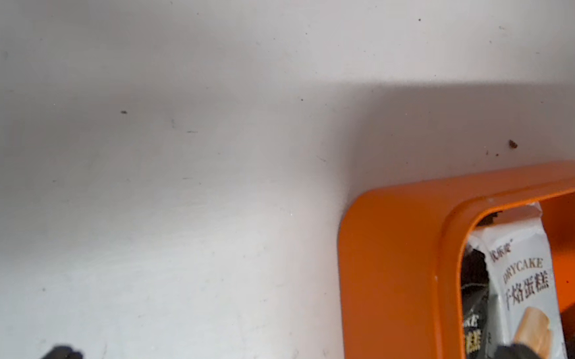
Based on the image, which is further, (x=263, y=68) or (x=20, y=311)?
(x=263, y=68)

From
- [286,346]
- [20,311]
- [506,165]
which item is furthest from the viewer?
[506,165]

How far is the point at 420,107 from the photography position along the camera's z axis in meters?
0.210

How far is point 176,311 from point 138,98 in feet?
0.228

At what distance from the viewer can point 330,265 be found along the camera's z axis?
0.189 meters

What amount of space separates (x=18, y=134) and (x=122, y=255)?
4.8 centimetres

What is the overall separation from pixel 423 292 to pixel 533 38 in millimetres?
181

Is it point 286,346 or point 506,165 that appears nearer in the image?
point 286,346

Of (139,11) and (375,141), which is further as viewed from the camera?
(375,141)

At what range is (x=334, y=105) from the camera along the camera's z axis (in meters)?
0.187

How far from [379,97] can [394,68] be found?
1.6 cm

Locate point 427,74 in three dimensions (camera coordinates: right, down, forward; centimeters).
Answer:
(6.9, -4.9, 21.1)

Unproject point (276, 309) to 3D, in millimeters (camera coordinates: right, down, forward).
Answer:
(-4, 45, 178)

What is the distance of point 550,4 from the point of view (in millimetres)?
258

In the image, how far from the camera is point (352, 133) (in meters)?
0.191

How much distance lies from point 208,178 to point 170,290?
37mm

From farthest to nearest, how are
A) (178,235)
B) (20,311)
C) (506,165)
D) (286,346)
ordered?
(506,165)
(286,346)
(178,235)
(20,311)

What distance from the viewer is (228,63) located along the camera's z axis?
0.164m

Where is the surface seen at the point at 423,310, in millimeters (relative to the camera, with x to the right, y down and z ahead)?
(44, 38, 150)

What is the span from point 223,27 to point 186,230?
0.071 metres

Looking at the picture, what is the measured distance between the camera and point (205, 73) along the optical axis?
160mm

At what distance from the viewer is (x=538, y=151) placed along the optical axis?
0.253m

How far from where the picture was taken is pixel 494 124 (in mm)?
235
